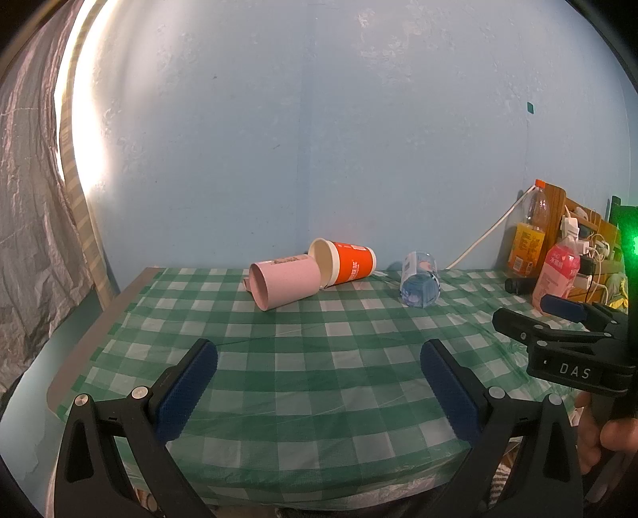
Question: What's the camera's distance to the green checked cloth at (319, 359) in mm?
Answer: It's about 287 millimeters away.

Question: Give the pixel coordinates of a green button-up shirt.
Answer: I don't see the green button-up shirt anywhere in the frame.

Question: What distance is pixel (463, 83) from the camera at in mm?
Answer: 342 millimeters from the camera.

